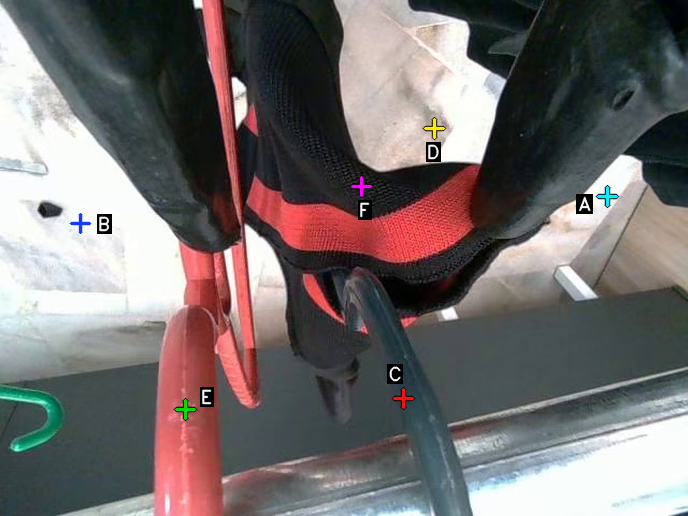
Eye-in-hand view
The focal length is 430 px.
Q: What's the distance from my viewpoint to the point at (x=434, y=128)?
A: 88.7 centimetres
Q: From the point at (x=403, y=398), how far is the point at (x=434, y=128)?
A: 89.2 centimetres
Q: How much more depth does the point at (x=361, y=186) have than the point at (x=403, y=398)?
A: 4.3 centimetres
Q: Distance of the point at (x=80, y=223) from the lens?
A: 89.8 centimetres
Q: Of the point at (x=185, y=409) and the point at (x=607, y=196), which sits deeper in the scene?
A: the point at (x=607, y=196)
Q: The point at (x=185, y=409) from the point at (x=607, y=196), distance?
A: 126.7 centimetres
